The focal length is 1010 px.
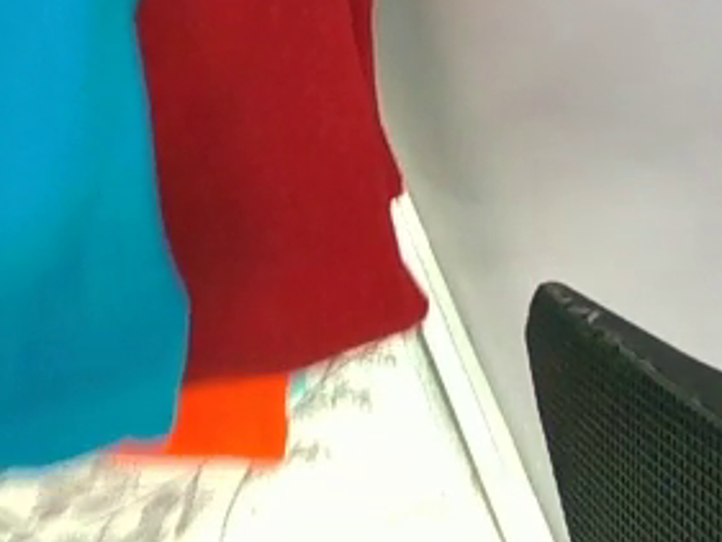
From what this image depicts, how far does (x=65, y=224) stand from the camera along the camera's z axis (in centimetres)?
24.4

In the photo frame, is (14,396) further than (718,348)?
No

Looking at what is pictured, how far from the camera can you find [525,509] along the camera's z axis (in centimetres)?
39.7

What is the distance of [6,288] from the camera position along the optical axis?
0.24m

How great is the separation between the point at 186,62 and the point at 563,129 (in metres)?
0.11

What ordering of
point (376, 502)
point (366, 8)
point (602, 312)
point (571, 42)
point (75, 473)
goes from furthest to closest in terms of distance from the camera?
point (376, 502) > point (75, 473) > point (366, 8) > point (571, 42) > point (602, 312)

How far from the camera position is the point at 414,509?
0.38 metres

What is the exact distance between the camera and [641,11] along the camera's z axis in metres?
0.25

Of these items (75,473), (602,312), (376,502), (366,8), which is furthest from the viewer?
(376,502)

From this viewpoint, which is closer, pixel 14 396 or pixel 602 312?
pixel 602 312

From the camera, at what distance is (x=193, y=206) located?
28.3cm

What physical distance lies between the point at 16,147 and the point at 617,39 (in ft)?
0.51

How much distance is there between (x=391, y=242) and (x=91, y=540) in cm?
14.7

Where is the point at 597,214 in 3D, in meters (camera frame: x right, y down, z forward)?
(0.067, -0.017, 0.299)

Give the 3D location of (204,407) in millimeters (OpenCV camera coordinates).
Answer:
(-48, 41, 311)

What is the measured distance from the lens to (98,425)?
0.25 meters

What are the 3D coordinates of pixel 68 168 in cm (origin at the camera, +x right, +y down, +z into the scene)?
(-7.3, -2.5, 24.4)

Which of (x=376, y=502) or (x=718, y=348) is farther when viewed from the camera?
(x=376, y=502)

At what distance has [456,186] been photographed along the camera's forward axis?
0.36m

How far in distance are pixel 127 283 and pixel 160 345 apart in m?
0.02

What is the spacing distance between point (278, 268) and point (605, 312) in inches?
6.59

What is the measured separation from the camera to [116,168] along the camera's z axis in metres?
0.25
